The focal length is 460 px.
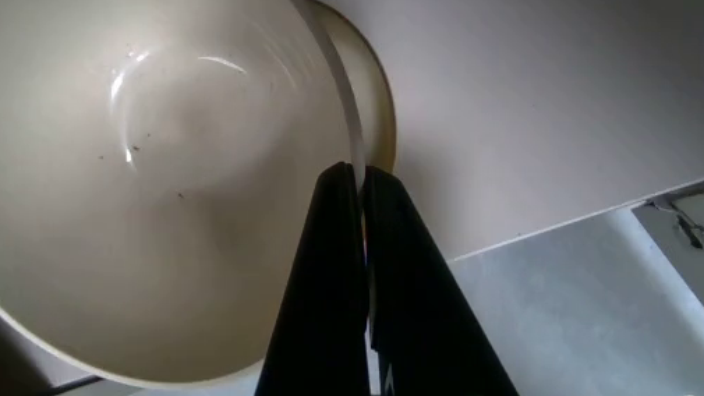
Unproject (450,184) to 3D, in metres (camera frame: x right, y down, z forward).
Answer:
(0.041, -0.006, 0.192)

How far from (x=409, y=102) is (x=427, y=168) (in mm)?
31

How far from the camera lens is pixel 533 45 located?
0.186m

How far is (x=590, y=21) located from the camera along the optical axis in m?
0.180

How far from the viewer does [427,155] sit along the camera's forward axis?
19.7cm

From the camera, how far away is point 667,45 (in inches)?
6.66

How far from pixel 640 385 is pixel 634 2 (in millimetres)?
525

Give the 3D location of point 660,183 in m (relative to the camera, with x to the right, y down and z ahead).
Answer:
(0.110, -0.005, 0.168)

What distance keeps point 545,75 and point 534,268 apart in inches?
17.93

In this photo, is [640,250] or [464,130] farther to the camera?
[640,250]

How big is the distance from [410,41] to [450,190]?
0.070 m

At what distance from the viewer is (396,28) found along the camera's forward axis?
0.209m

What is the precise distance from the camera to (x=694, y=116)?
16.5 centimetres

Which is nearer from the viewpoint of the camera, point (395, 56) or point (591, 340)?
point (395, 56)

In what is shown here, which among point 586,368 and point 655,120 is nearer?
point 655,120

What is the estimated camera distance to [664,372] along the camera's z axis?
21.29 inches

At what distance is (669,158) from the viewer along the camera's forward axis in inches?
6.58

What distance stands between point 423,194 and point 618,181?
7.2 cm

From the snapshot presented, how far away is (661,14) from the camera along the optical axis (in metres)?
0.171

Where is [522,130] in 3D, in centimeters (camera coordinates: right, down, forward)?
(6.7, -2.7, 18.3)
